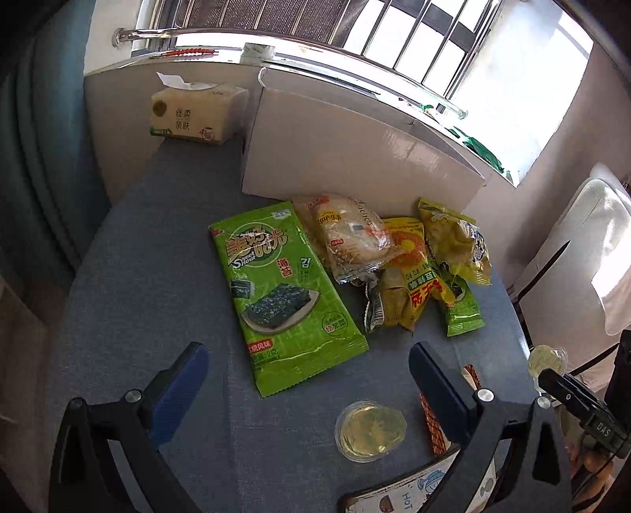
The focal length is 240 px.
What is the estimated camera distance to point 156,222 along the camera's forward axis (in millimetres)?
190

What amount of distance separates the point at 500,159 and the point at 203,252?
2.990ft

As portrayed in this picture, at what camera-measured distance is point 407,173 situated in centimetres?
23.5

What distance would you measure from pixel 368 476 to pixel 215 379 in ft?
0.40

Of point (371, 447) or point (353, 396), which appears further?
point (353, 396)

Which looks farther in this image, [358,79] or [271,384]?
[358,79]

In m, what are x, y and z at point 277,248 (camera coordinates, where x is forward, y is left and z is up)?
(0.185, 0.025, 0.019)

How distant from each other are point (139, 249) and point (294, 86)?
333mm

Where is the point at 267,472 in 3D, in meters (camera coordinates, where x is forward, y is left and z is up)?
(0.107, 0.026, -0.119)

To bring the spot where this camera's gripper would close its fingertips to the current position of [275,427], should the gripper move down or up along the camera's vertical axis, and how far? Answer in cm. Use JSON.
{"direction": "down", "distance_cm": 6.1}

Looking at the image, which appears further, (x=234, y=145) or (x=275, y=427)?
(x=234, y=145)

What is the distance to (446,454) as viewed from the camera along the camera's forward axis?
134 mm

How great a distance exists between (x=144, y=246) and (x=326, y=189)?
19.1 cm

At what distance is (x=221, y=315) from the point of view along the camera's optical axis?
0.531ft

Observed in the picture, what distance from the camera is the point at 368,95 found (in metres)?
0.40

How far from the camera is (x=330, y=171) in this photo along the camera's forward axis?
234 mm

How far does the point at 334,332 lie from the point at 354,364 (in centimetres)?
3.7

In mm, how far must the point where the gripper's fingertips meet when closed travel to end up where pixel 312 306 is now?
36

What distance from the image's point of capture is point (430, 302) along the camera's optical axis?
0.778ft

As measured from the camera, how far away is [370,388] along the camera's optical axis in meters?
0.16

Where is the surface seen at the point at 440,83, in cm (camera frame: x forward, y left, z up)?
(63.6, -51.7, 75.8)

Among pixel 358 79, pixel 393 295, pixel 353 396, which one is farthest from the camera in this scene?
pixel 358 79

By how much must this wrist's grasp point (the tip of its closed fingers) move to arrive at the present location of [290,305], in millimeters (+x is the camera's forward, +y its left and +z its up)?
(33, 13, 13)

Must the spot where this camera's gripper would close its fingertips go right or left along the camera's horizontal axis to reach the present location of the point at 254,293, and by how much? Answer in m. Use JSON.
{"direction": "left", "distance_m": 0.038}

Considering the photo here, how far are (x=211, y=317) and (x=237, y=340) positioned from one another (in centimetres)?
2.5

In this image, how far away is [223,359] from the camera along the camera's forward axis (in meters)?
0.14

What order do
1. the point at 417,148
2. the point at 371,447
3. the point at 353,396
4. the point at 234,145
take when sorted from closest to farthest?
1. the point at 371,447
2. the point at 353,396
3. the point at 417,148
4. the point at 234,145
